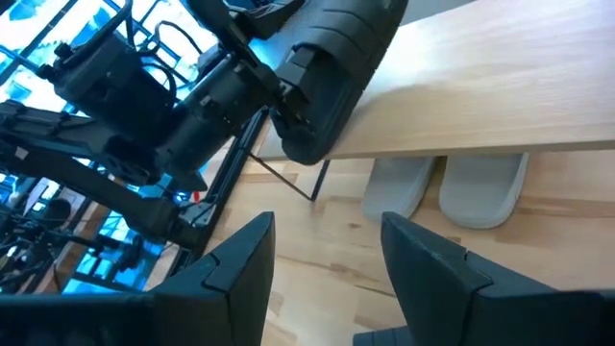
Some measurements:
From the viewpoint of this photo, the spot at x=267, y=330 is 48cm away.
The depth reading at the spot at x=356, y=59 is 30cm.
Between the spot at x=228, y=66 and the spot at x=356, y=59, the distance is 12cm.
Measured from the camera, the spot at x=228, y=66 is 28cm away.
